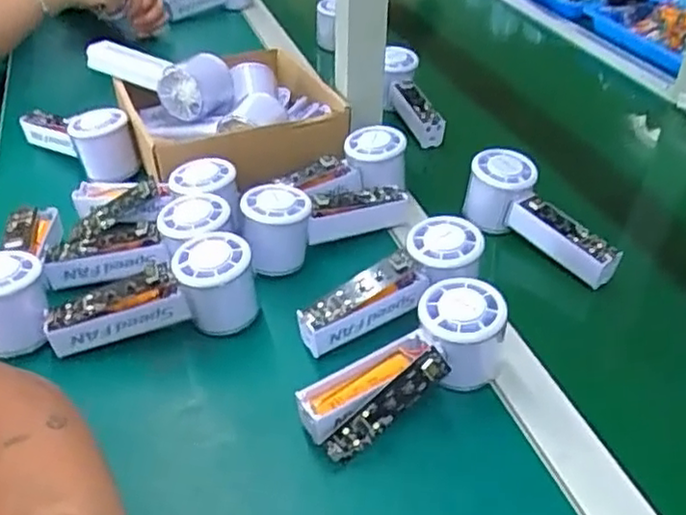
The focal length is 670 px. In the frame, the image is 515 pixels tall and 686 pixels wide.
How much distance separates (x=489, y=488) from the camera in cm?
40.9

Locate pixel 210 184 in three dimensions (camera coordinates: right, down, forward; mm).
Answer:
(-110, -61, 562)

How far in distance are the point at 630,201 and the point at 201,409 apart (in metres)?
0.78

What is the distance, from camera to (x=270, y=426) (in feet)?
1.47

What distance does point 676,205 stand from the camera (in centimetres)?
92.7

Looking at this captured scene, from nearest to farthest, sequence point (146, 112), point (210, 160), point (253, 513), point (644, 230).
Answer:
1. point (253, 513)
2. point (210, 160)
3. point (146, 112)
4. point (644, 230)

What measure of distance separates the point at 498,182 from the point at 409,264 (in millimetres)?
152

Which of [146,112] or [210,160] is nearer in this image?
[210,160]

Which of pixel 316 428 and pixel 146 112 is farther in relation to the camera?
pixel 146 112

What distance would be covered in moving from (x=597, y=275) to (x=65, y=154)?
0.57 meters

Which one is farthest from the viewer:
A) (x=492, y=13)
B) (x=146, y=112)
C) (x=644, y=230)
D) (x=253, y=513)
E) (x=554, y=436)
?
(x=492, y=13)

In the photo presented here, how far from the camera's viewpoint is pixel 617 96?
112.2cm

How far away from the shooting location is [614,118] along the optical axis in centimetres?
117.0

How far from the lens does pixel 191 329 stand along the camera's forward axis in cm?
50.3

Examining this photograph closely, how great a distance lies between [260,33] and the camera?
1066mm

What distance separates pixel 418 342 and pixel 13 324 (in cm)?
28.4

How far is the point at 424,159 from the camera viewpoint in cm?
78.1

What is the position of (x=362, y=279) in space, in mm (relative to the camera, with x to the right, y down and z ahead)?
(14, 16, 491)

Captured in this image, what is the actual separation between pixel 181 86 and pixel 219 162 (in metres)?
0.14

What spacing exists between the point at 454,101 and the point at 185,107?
0.47m

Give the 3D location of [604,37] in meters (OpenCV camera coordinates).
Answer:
(0.425, -0.357, 1.095)

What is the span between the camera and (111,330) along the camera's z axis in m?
0.48

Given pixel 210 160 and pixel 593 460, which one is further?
pixel 210 160
